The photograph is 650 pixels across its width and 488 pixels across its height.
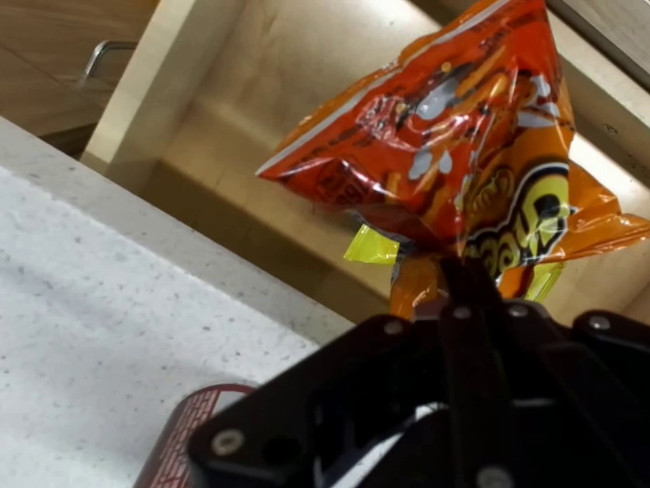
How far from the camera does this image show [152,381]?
21.7cm

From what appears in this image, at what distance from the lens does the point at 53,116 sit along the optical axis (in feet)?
1.041

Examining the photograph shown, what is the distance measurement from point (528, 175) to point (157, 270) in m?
0.141

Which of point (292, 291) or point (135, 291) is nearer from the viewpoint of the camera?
point (135, 291)

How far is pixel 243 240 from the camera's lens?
35.6 cm

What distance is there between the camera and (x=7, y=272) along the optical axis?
0.203 metres

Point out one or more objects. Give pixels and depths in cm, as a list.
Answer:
- speckled counter (70, 304): 20.6 cm

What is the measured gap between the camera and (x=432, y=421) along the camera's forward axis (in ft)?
0.288

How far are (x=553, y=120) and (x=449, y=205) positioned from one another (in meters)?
0.042

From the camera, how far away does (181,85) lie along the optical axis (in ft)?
0.935

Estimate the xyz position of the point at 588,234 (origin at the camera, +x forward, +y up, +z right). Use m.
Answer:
(0.160, 0.003, 0.089)

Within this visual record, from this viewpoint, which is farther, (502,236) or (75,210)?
(75,210)

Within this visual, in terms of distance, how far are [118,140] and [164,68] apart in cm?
4.1

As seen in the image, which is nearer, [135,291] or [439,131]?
[439,131]

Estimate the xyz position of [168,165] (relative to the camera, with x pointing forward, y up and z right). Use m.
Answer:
(0.342, 0.052, -0.103)

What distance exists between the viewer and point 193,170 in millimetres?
342

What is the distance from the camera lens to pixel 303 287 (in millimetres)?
365

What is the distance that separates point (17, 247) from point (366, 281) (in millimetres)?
221
